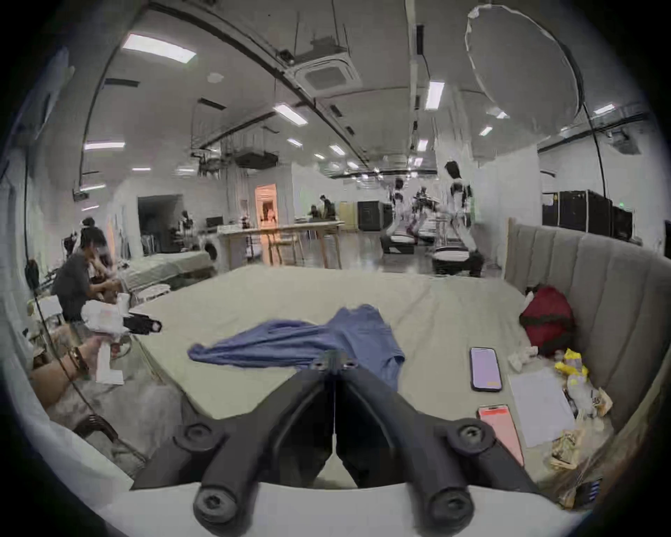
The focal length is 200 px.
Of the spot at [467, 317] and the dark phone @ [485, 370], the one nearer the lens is the dark phone @ [485, 370].
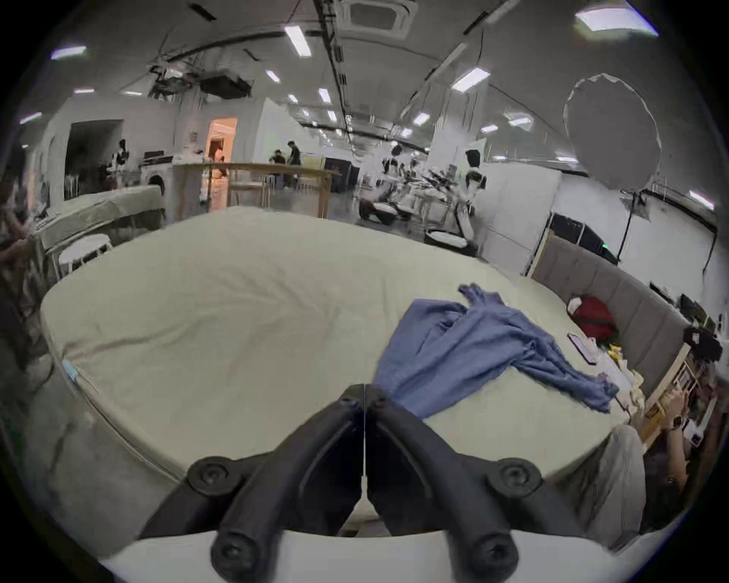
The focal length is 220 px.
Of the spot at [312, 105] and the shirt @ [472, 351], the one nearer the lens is the shirt @ [472, 351].
